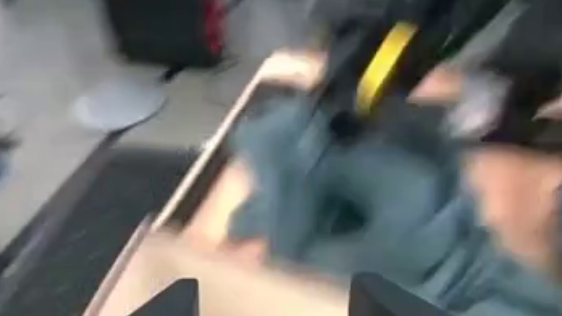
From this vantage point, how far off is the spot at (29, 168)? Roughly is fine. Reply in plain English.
Along the camera's viewing axis, the spot at (29, 168) is 202 centimeters out.
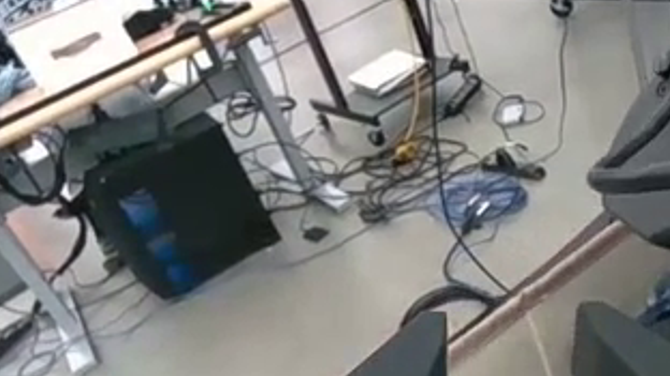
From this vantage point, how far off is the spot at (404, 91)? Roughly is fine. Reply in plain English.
Along the camera's viewing axis, the spot at (404, 91) is 309 centimeters out.
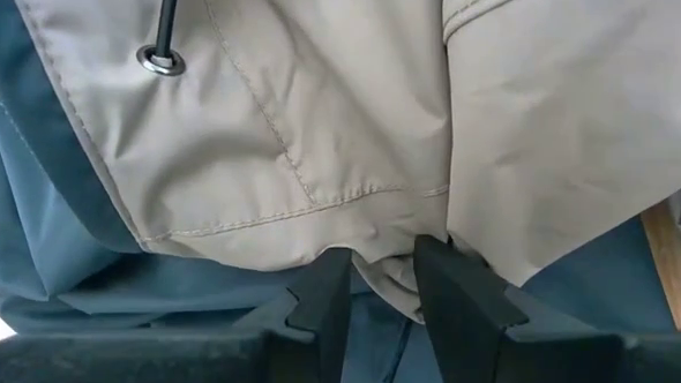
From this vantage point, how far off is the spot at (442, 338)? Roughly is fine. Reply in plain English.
Along the camera's viewing axis, the spot at (442, 338) is 8 centimeters out.
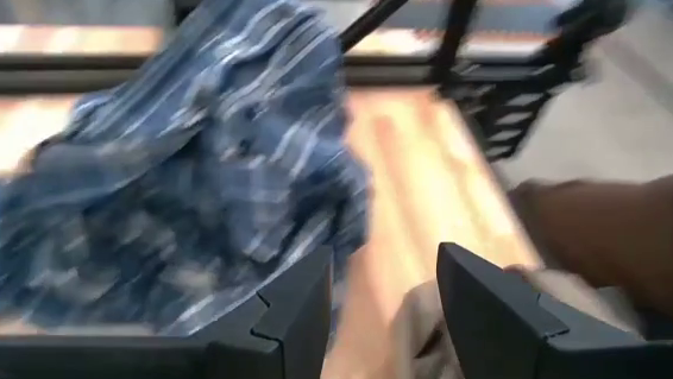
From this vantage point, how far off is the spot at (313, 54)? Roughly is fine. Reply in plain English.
Along the camera's viewing axis, the spot at (313, 54) is 31 centimeters out.
